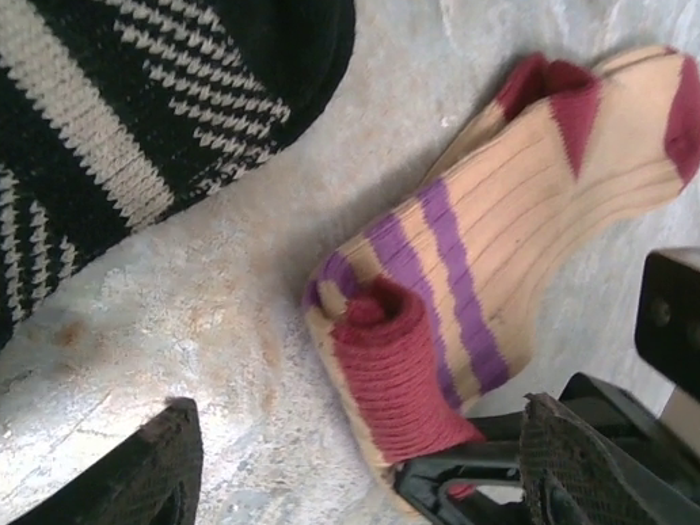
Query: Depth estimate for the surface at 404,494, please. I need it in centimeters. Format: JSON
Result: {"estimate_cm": 16.1}
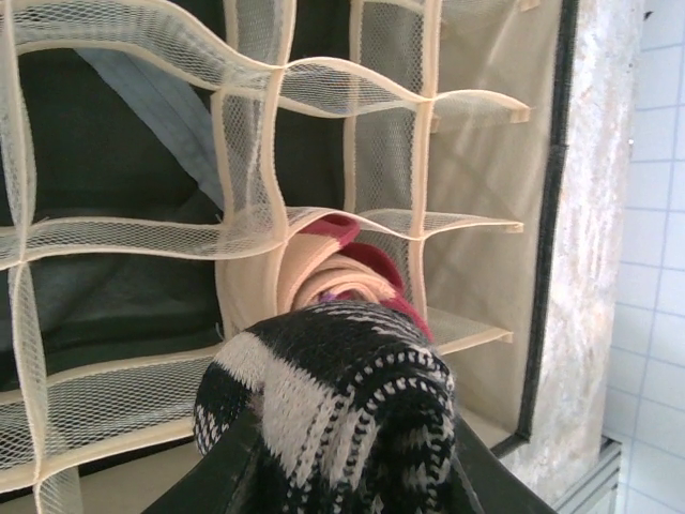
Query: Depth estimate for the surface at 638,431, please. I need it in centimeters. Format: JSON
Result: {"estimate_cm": 62.0}
